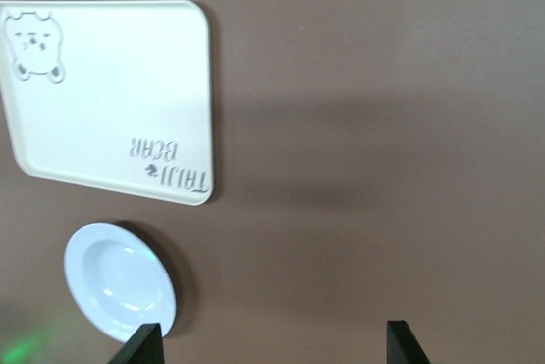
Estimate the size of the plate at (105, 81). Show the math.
True span ≈ 27.0 cm
Opposite edges: (100, 1), (101, 188)
Span in pixels = √((101 − 100)² + (188 − 1)²) = 187 px
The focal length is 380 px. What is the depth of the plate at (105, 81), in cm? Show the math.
Depth = focal length × true span / span in pixels = 380 × 27.0 / 187 = 54.9 cm
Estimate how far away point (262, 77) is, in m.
0.46
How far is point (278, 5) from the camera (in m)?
0.43
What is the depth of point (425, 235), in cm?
45.2
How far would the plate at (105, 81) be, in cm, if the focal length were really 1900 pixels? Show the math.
Depth = focal length × true span / span in pixels = 1900 × 27.0 / 187 = 274.3 cm
